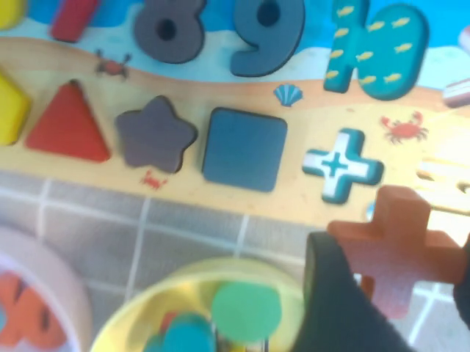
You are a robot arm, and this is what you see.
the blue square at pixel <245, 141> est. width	0.03 m
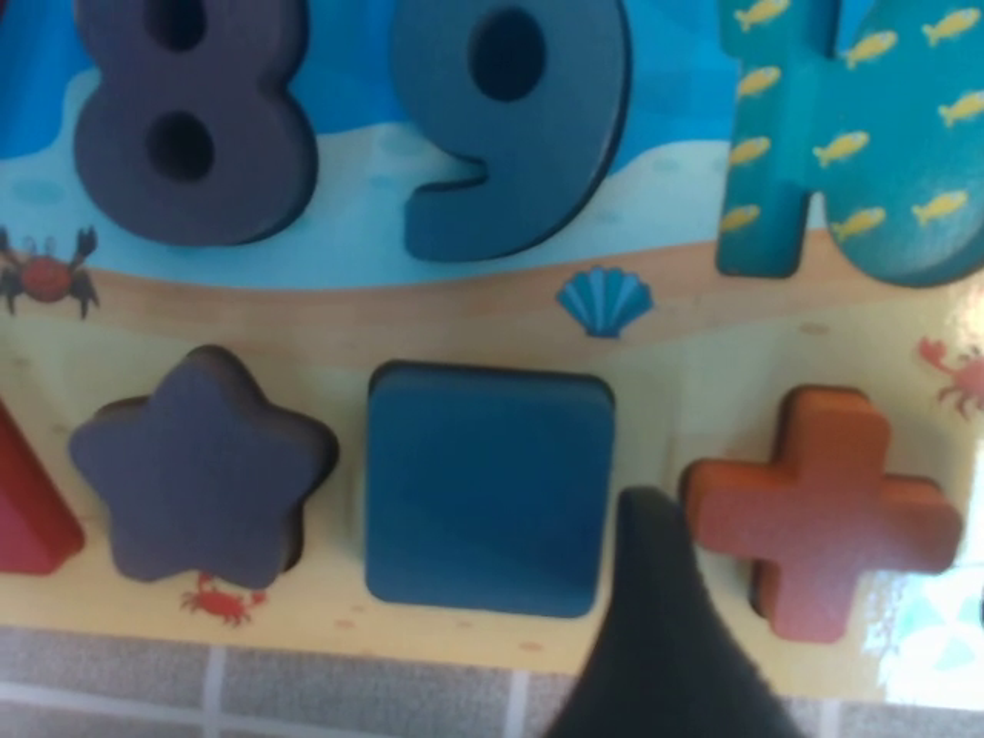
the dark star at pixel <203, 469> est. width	0.03 m
